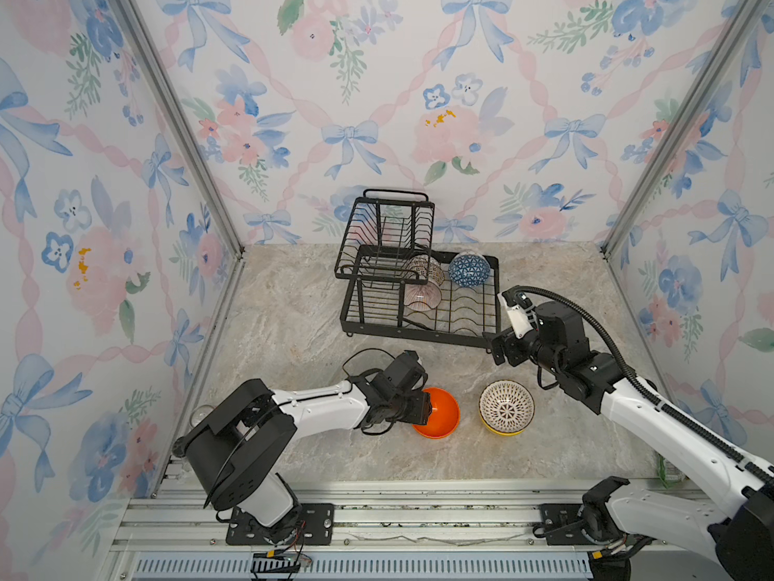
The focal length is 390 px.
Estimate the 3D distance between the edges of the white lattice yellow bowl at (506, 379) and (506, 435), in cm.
11.8
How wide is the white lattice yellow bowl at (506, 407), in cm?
12.4
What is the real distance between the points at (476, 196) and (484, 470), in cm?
72.4
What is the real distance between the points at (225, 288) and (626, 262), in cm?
123.2
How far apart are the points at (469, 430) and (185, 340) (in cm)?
72.5
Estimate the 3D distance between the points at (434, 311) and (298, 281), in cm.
41.3
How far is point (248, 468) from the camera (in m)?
0.438
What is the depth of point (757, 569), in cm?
40.6
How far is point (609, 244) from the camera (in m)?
1.238
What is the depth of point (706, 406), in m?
0.872
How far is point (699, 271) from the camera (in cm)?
90.3
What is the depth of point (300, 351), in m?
0.995
